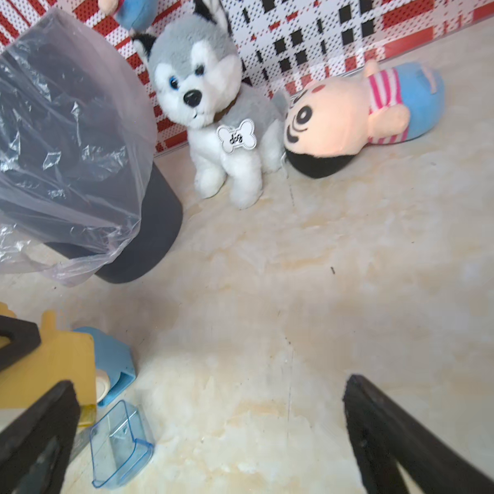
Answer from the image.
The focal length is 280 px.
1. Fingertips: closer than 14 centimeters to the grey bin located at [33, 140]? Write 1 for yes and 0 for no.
0
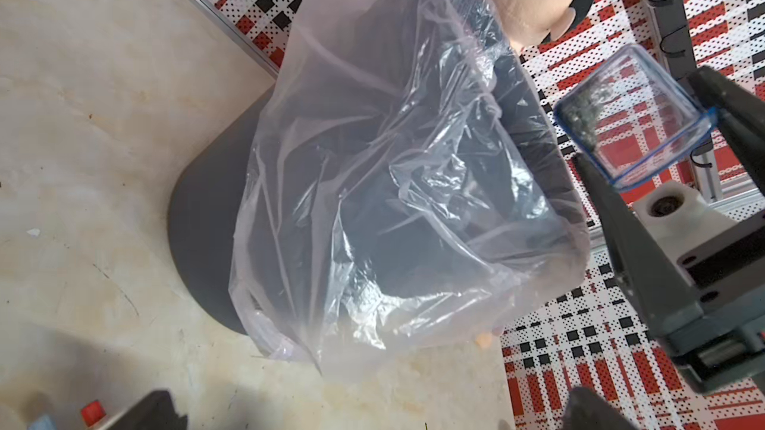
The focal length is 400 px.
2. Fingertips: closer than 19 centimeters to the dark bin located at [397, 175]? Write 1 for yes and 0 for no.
1
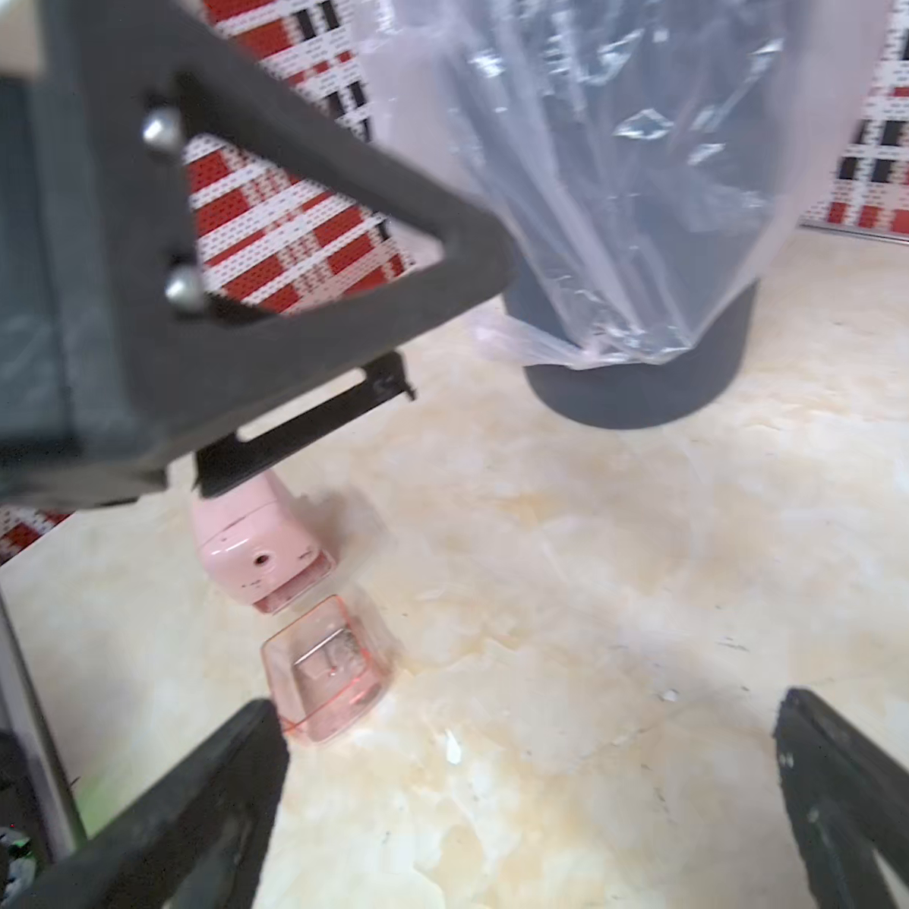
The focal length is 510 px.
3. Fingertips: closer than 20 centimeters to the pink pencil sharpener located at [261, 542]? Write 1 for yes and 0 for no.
0
